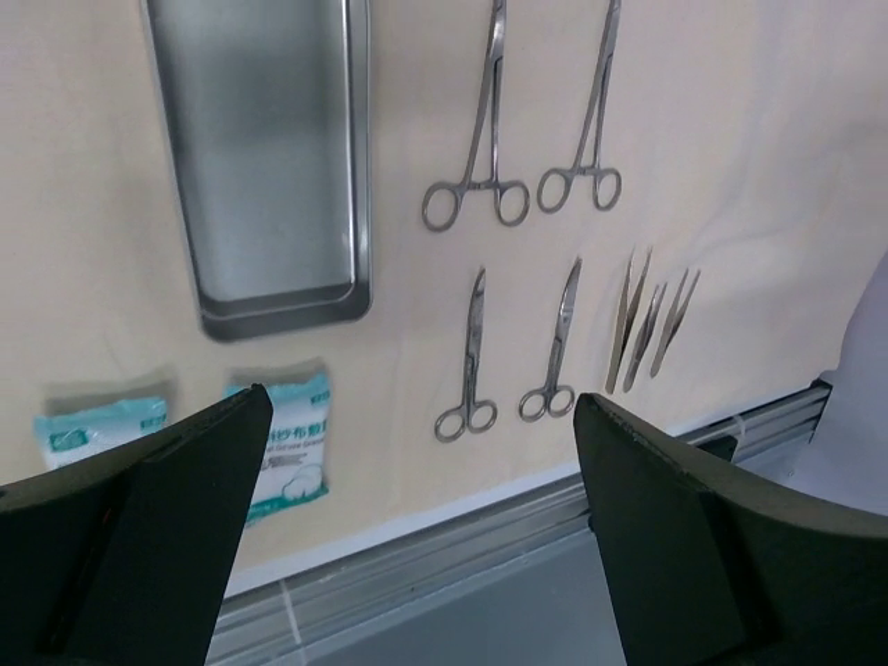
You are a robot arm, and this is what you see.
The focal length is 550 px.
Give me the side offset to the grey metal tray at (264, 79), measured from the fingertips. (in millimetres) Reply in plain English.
Approximately 78 mm left.
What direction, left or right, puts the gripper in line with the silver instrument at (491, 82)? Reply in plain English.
Going by the photo, right.
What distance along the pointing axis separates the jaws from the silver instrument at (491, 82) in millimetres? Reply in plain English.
About 219 mm.
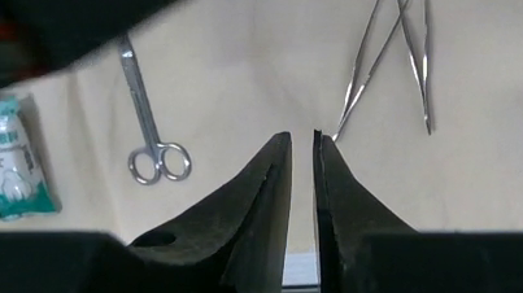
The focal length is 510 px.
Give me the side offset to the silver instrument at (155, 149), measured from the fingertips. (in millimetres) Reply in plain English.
Approximately 115 mm left.
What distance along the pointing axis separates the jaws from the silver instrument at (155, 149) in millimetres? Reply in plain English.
About 118 mm.
